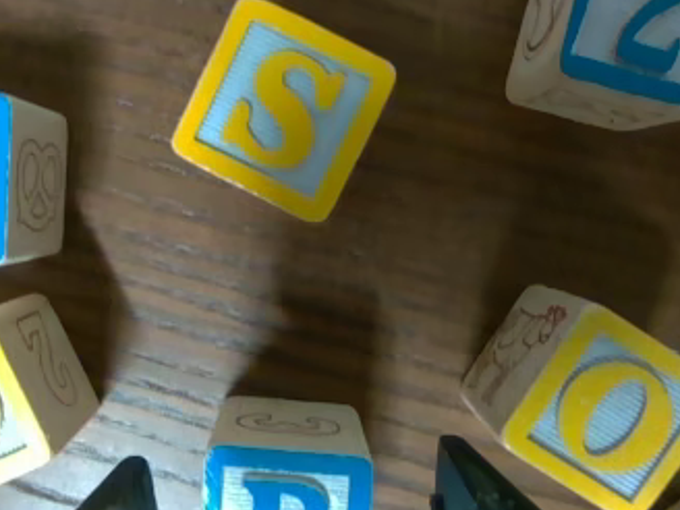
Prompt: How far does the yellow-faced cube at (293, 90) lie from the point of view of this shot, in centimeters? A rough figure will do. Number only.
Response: 11

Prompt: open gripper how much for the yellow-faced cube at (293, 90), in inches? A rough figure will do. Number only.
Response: 1

